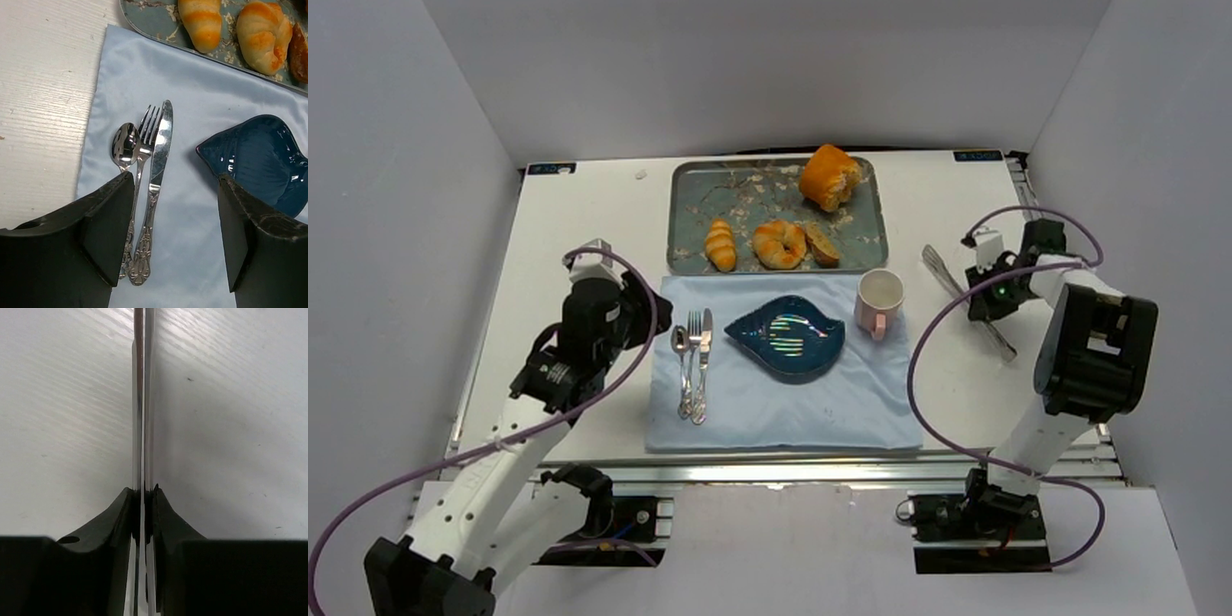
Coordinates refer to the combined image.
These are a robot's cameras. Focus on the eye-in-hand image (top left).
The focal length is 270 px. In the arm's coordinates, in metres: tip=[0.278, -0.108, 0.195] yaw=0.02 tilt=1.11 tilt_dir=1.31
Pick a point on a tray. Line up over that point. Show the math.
Tray: at (142, 5)
Going straight down, the gripper lands at: (105, 184)
Gap right in the image: about 0.033 m
Gap up in the image: about 0.231 m
Image right, in the arm's axes = (cos(yaw), sin(yaw)) = (cos(0.02), sin(0.02)) = (1.000, 0.020)
Image up, in the arm's axes = (-sin(yaw), cos(yaw)) = (-0.020, 1.000)
Move = gap right * image right + gap up * image up = 0.033 * (1.000, 0.020) + 0.231 * (-0.020, 1.000) = (0.028, 0.232) m
Target = tip + move = (0.278, -0.108) + (0.028, 0.232) = (0.306, 0.124) m
Length of the move = sqrt(0.028^2 + 0.232^2) = 0.234 m
Lined up already (within 0.02 m)? 0.234 >= 0.02, so no
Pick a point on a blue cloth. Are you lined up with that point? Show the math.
Blue cloth: at (196, 99)
Going straight down, the gripper lands at: (105, 184)
Gap right in the image: about 0.116 m
Gap up in the image: about 0.118 m
Image right, in the arm's axes = (cos(yaw), sin(yaw)) = (cos(0.02), sin(0.02)) = (1.000, 0.020)
Image up, in the arm's axes = (-sin(yaw), cos(yaw)) = (-0.020, 1.000)
Move = gap right * image right + gap up * image up = 0.116 * (1.000, 0.020) + 0.118 * (-0.020, 1.000) = (0.114, 0.120) m
Target = tip + move = (0.278, -0.108) + (0.114, 0.120) = (0.392, 0.012) m
Length of the move = sqrt(0.114^2 + 0.120^2) = 0.166 m
Lined up (within 0.02 m)? 0.166 >= 0.02, so no
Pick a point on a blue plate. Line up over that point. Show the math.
Blue plate: at (260, 159)
Going straight down, the gripper lands at: (105, 184)
Gap right in the image: about 0.215 m
Gap up in the image: about 0.037 m
Image right, in the arm's axes = (cos(yaw), sin(yaw)) = (cos(0.02), sin(0.02)) = (1.000, 0.020)
Image up, in the arm's axes = (-sin(yaw), cos(yaw)) = (-0.020, 1.000)
Move = gap right * image right + gap up * image up = 0.215 * (1.000, 0.020) + 0.037 * (-0.020, 1.000) = (0.214, 0.041) m
Target = tip + move = (0.278, -0.108) + (0.214, 0.041) = (0.492, -0.067) m
Length of the move = sqrt(0.214^2 + 0.041^2) = 0.218 m
Lined up already (within 0.02 m)? 0.218 >= 0.02, so no
